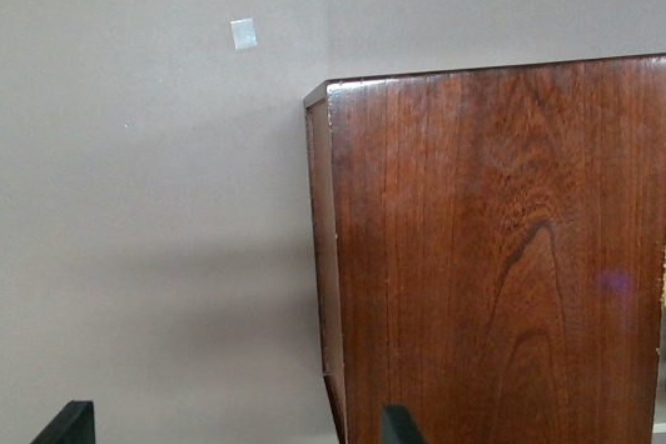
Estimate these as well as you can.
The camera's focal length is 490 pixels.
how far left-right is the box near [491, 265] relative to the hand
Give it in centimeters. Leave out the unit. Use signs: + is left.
-17.8
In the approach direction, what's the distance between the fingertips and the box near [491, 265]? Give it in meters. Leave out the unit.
0.204
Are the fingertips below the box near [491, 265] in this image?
yes
